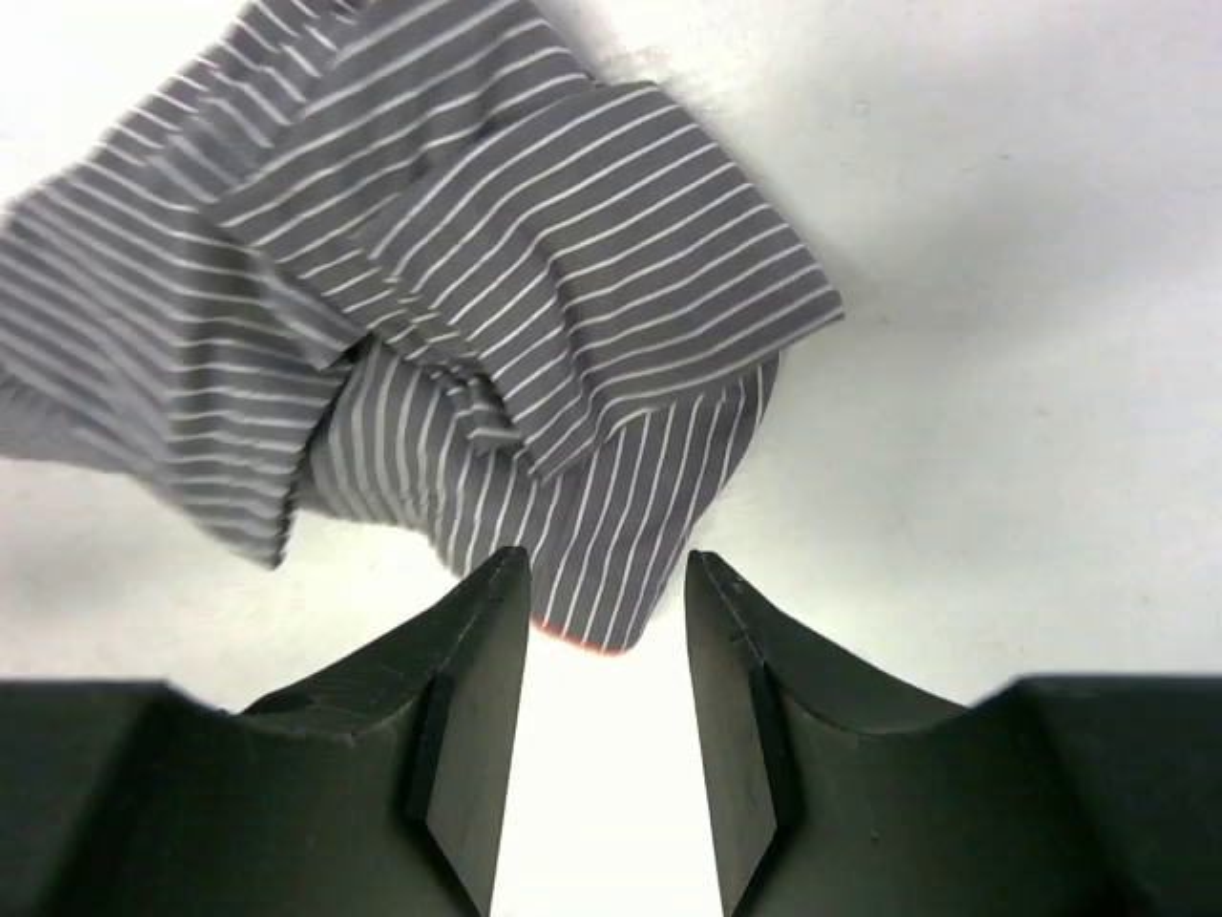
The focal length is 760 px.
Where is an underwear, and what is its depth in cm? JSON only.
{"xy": [516, 325], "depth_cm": 19.5}
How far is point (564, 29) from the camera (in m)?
0.187
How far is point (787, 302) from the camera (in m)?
0.197
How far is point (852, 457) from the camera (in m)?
0.221
